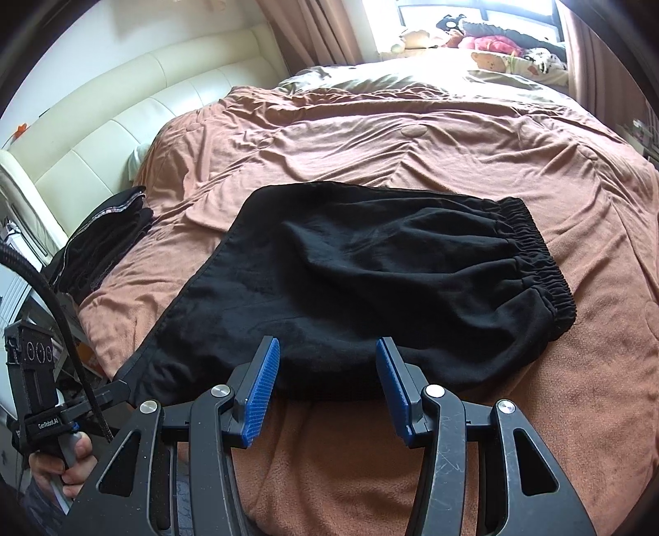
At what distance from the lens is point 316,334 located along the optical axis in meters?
0.17

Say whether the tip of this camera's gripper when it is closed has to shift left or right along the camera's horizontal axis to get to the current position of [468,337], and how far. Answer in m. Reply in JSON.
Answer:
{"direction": "right", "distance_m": 0.079}

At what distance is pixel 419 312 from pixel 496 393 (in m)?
0.08

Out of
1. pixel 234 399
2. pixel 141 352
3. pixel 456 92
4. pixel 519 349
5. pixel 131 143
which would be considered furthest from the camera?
pixel 131 143

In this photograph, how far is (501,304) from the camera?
0.13 meters

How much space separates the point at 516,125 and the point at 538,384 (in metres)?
0.46

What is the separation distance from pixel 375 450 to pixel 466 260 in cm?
13.5

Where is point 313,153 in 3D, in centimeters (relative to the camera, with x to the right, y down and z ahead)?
(-2.1, -24.7, 46.9)

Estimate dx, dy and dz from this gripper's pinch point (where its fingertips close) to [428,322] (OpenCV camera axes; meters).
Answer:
(0.061, -0.013, 0.018)

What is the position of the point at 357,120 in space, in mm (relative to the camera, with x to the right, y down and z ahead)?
(74, -359, 505)

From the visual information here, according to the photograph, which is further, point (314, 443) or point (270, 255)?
point (270, 255)

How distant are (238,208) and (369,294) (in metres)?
0.32

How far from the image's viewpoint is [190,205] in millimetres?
502

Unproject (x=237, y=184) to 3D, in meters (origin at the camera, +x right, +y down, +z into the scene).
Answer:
(-0.167, -0.189, 0.468)

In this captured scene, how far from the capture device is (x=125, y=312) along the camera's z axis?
34.2 cm

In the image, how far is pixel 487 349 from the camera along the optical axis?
12.0 cm

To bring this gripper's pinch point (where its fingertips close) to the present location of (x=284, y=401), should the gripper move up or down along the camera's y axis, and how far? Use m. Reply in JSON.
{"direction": "down", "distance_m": 0.046}

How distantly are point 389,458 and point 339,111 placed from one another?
674 millimetres

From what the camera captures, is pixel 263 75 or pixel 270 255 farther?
pixel 263 75

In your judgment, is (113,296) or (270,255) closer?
(270,255)

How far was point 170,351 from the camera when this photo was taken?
0.20 meters

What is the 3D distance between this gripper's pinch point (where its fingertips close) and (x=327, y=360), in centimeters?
2.1

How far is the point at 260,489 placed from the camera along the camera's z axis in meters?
0.13

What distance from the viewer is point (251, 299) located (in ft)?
0.71

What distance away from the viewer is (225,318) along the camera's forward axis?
20.2 cm

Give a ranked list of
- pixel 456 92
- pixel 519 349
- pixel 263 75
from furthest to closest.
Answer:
pixel 263 75
pixel 456 92
pixel 519 349

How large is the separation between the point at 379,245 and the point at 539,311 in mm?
123
